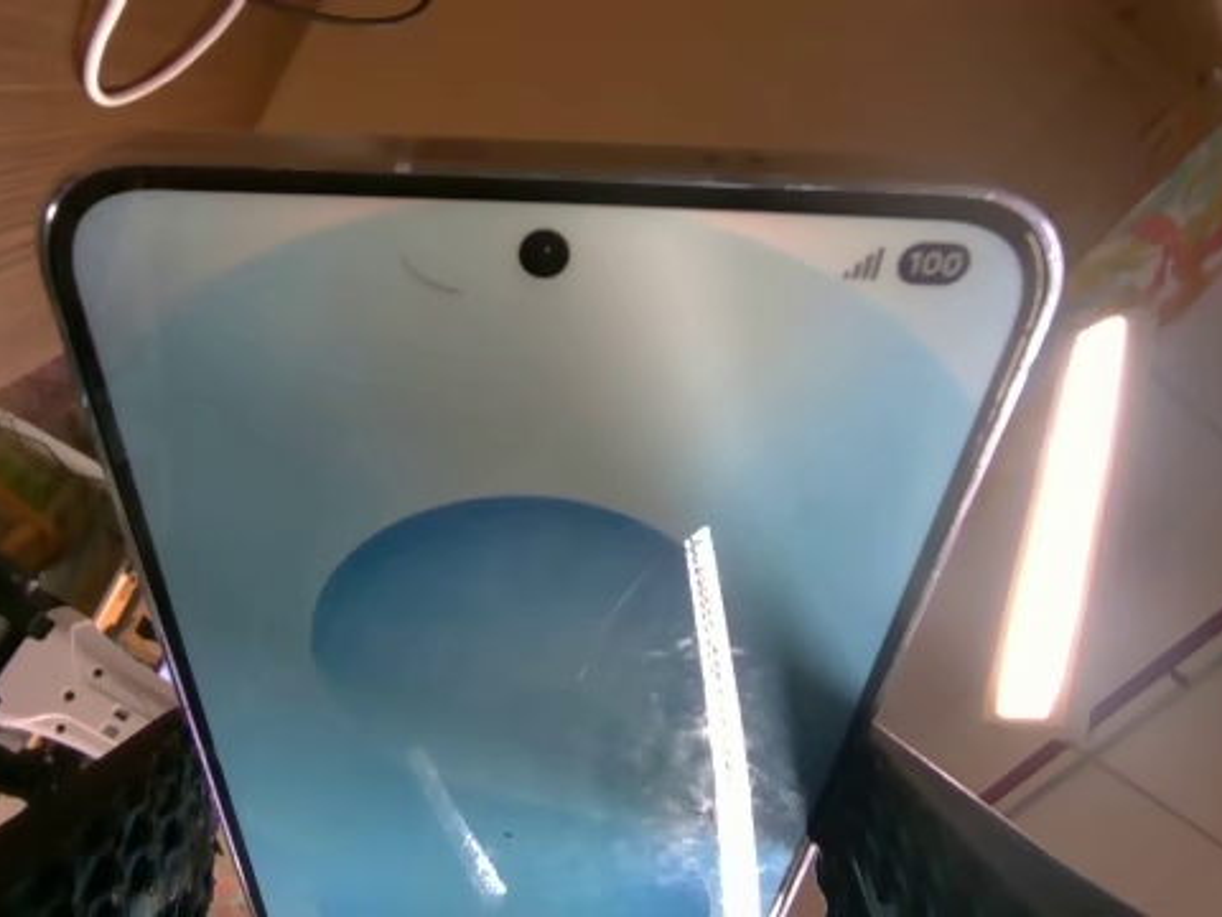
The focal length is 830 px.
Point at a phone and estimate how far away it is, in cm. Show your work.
Position in the image: (546, 431)
Edge pixels: (131, 539), (943, 551)
Apparent size = sqrt((943 - 131)**2 + (551 - 539)**2) = 812 px
Real size ~ 7.0 cm
Depth = focal length * real size / apparent size = 830 * 7.0 / 812 = 7.2 cm
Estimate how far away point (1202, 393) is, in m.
2.01
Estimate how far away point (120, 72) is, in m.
0.52
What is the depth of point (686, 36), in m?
0.78
